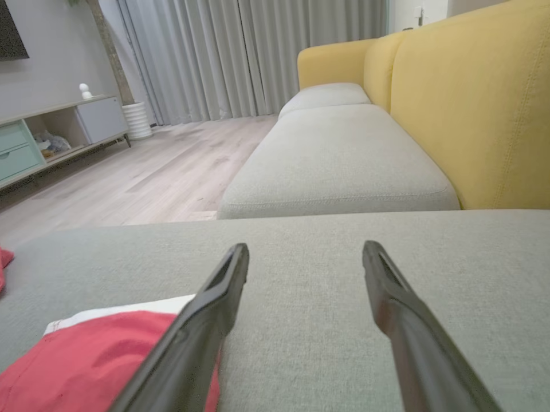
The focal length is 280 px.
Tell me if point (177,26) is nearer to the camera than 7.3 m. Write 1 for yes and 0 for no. 1
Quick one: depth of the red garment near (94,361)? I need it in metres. 0.21
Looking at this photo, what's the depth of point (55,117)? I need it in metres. 2.50
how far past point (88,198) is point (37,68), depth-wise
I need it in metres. 0.65
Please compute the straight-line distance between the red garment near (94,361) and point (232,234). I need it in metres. 0.26
